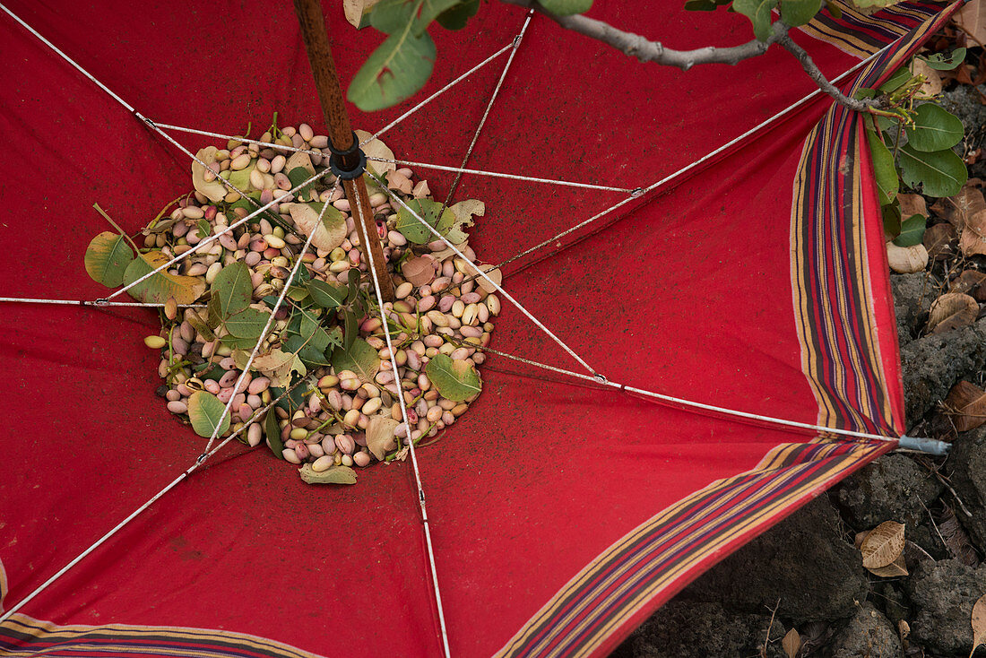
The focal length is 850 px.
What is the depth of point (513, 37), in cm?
91.5
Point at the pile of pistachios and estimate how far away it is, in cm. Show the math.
Position in the image: (311, 304)
Edge pixels: (104, 233), (480, 381)
Apparent span = sqrt((480 - 104)**2 + (381 - 233)**2) = 404 px
True span ~ 43.1 cm
Distance from the camera = focal length * true span / apparent span = 850 * 43.1 / 404 = 90.7 cm
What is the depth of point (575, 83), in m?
0.890
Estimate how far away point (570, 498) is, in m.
0.752
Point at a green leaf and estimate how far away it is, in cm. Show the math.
Position in the image: (393, 71)
Edge pixels: (356, 105), (430, 37)
Apparent span = sqrt((430 - 356)**2 + (105 - 37)**2) = 100 px
True span ~ 6.9 cm
Distance from the camera = focal length * true span / apparent span = 850 * 6.9 / 100 = 58.6 cm
